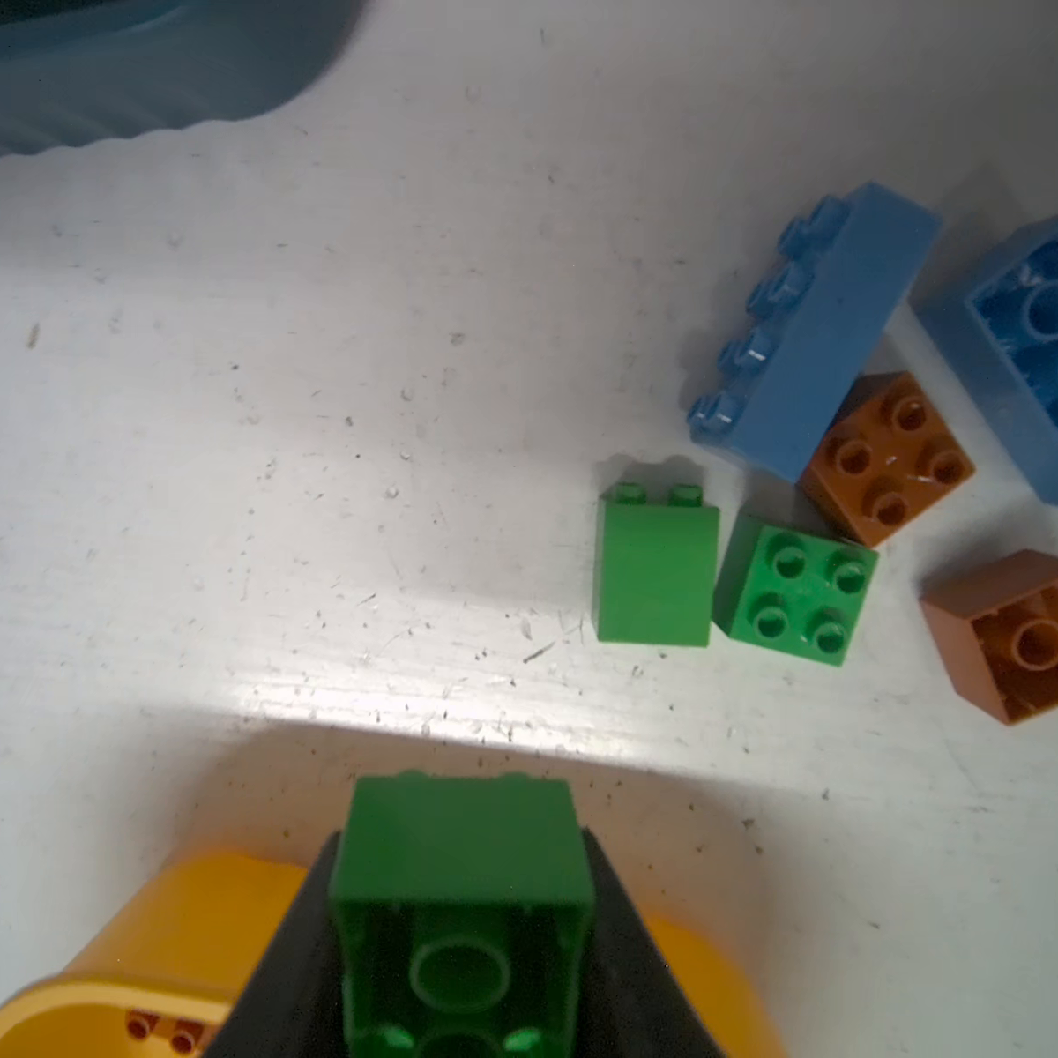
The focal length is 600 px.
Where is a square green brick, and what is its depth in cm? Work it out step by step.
Location: (794, 578)
Endpoints: (776, 649), (807, 534)
Size in pixels = √((807 - 776)² + (649 - 534)²) = 119 px
Real size ≈ 3.0 cm
Distance from the camera = focal length × real size / size in pixels = 600 × 3.0 / 119 = 15.1 cm
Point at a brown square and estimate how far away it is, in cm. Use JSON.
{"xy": [1018, 619], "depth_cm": 15.7}
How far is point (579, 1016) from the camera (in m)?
0.071
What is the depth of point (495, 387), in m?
0.180
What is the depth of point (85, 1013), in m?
0.196
